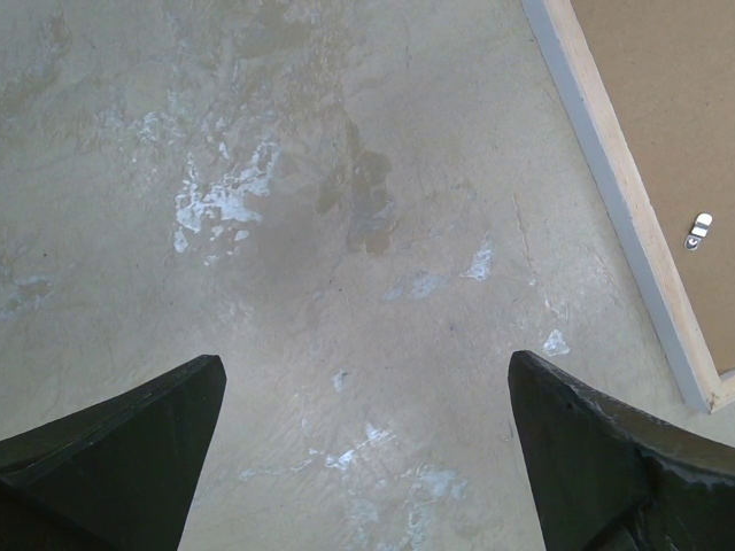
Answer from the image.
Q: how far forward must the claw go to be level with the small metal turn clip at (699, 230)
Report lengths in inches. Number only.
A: 5.8
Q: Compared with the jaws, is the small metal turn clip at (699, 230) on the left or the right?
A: right
